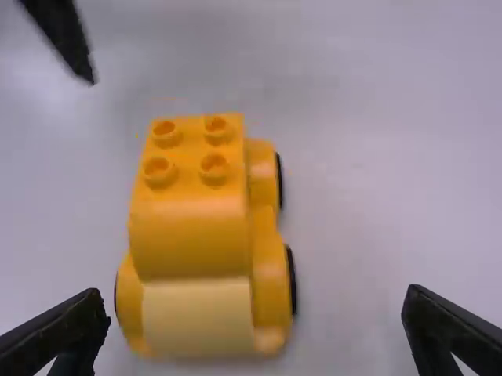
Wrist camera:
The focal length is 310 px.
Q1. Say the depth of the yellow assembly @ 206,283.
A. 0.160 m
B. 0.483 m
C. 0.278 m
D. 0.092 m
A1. D

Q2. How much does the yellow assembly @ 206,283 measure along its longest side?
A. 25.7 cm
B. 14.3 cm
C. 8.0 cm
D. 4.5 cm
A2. C

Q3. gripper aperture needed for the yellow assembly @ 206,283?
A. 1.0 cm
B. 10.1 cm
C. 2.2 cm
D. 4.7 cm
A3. D

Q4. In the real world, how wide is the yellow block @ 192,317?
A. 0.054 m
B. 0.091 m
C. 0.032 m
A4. C

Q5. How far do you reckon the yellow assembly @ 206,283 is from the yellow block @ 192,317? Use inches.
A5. 0.4 in.

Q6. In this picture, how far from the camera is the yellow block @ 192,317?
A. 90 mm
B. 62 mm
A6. A

